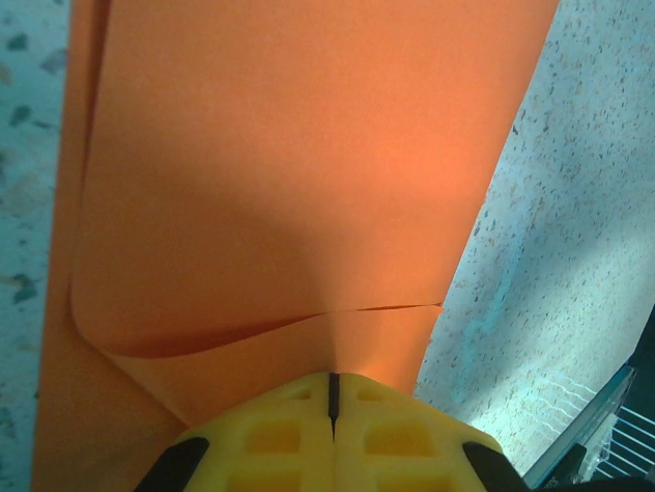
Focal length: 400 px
What distance is the point at 53,220 from the camera at? Use cm. Leave out the unit.

4.8

How much further from the camera does the point at 513,363 appear to be than the point at 430,188? Use cm. Leave out the unit.

8.8

Find the real distance, not the image one, between the point at 430,188 and the point at 145,391. Use cm. Leave out the unit.

7.3

Any idea how far the point at 513,363 is from the point at 35,456? Use cm. Leave out the unit.

18.2

distance camera the point at 35,456
Use cm. Leave out the unit.

5.6

Tell me how far into the scene the point at 311,209 sits, measured from the camera. Use cm. Leave out the unit.

7.4

